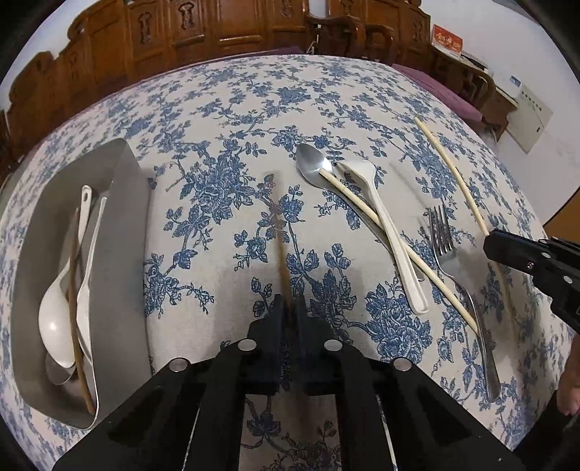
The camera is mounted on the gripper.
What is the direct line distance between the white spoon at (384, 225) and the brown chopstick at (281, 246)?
~7.5 centimeters
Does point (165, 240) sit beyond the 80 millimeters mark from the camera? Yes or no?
yes
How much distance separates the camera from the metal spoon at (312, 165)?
~17.5 centimeters
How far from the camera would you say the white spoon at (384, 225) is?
~15.0 centimeters
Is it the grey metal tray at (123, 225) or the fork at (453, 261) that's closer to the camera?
the grey metal tray
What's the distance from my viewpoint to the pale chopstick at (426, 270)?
~14.0 centimeters
